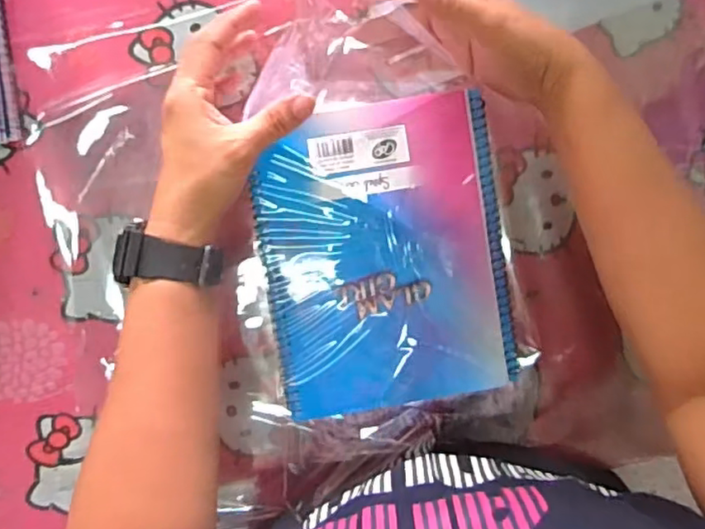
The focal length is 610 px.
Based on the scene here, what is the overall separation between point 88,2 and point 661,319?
1.424 ft

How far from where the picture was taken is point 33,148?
43.8 centimetres

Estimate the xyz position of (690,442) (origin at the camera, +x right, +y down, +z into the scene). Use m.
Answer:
(0.184, 0.097, 0.323)

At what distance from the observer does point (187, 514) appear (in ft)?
1.170

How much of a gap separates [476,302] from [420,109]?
13.2cm

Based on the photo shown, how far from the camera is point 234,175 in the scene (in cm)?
36.3

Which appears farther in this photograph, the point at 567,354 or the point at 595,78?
the point at 567,354

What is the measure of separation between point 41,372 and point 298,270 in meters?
0.222

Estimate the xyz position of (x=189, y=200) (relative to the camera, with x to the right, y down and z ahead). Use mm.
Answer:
(-92, -37, 358)

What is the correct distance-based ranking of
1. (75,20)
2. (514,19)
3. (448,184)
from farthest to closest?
1. (75,20)
2. (448,184)
3. (514,19)

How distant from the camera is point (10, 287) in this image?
46.6 cm

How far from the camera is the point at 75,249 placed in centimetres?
45.3

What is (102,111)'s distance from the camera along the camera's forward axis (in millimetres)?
444

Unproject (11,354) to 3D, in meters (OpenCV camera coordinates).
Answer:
(-0.251, 0.066, 0.471)

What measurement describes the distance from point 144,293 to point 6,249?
17.2 cm

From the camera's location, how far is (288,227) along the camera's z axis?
1.323 feet

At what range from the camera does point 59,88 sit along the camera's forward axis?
444mm

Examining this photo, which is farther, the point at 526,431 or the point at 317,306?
the point at 526,431

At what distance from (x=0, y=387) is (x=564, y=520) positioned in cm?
41.0

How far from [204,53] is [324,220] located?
12.5 cm

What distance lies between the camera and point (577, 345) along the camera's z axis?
1.521 ft

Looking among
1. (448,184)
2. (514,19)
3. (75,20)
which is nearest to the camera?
(514,19)
